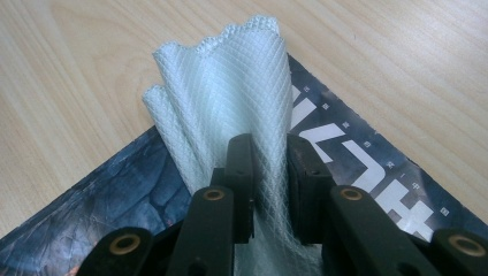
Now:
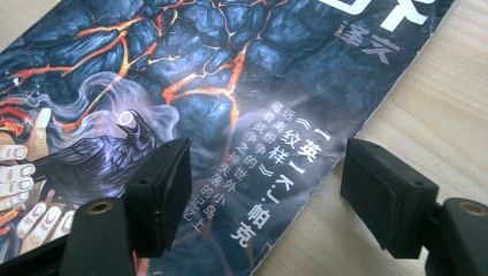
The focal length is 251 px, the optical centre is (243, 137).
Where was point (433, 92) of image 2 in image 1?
out of view
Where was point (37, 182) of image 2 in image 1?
out of view
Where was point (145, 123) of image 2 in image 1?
out of view
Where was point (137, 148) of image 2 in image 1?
out of view
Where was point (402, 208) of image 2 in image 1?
on the gripper
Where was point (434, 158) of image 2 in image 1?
out of view
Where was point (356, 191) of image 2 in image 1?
on the gripper
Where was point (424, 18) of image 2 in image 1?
out of view
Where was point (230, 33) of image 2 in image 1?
out of view
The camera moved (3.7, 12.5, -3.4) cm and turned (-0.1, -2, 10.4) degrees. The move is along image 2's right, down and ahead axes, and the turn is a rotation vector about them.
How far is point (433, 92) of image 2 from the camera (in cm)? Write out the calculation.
Match in image 1: out of view, so can't triangulate
Estimated depth ≈ 11.3 cm
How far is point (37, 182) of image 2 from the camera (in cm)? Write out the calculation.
Match in image 1: out of view, so can't triangulate
Estimated depth ≈ 11.5 cm
